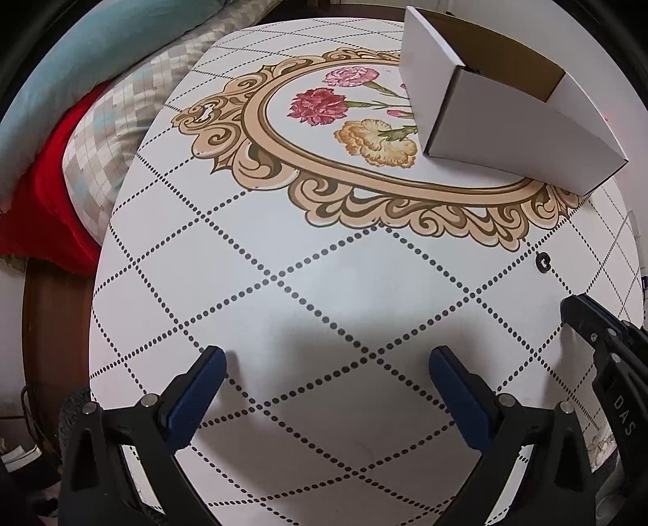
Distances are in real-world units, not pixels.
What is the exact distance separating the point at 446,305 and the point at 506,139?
108 millimetres

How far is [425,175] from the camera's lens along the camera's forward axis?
13.3 cm

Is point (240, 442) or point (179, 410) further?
point (240, 442)

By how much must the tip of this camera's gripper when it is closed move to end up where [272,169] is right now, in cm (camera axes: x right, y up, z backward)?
(-3.2, 9.9, -0.9)

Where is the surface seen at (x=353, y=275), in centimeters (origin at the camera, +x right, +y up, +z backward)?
(1.3, 0.0, -12.2)

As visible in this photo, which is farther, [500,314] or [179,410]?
[500,314]

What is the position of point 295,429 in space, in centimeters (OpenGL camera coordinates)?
(-1.6, -7.8, -10.7)

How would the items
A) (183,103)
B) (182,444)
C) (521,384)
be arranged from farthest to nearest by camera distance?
(183,103) > (521,384) > (182,444)

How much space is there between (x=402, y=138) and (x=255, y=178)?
0.322ft

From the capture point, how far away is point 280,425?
0.108 m

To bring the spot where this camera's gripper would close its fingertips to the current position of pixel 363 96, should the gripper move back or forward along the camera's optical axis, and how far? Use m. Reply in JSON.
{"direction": "forward", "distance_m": 0.021}

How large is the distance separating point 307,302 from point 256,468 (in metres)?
0.099

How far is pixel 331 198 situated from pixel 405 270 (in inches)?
2.19

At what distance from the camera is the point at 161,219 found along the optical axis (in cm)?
13.8

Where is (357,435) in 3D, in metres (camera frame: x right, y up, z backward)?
(0.015, -0.080, -0.105)

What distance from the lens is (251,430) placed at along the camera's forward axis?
108 mm

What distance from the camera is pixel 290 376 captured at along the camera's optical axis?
0.113 metres

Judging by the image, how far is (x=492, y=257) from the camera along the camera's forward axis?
0.120 metres

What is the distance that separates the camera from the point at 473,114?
0.304 feet

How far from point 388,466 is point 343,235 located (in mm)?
127

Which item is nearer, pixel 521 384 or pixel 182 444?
pixel 182 444

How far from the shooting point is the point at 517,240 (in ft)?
0.397

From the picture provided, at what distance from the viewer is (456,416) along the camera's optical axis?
0.076m

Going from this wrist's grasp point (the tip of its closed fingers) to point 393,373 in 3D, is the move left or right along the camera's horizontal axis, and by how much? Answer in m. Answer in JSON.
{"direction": "right", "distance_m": 0.032}

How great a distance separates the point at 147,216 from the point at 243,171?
7.9 cm

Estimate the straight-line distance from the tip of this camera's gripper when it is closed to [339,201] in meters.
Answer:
0.076

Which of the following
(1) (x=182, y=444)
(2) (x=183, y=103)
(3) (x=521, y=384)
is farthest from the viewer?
(2) (x=183, y=103)
